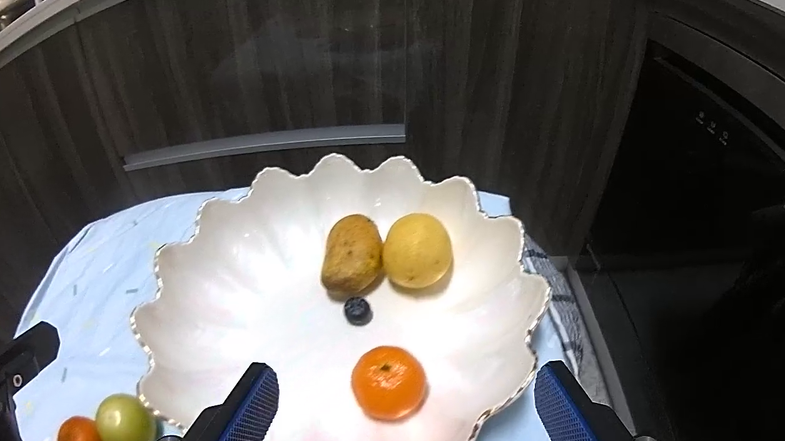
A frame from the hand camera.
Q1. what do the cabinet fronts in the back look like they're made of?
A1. dark wood or wood-look laminate

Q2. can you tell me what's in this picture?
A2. a gripper is over a big white scalloped bowl holding a few pieces of fruit, set on a light blue cloth in front of dark cabinets, with a couple more round fruits or veggies beside it.

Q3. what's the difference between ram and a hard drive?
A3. ram holds data temporarily while the computer is using it, while a hard drive keeps it even when the power is off.

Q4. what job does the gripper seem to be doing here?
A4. probably picking or placing fruit

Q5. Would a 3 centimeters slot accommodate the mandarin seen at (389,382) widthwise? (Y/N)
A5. N

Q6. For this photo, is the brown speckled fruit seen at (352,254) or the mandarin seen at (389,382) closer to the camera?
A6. The mandarin, by the look of it.

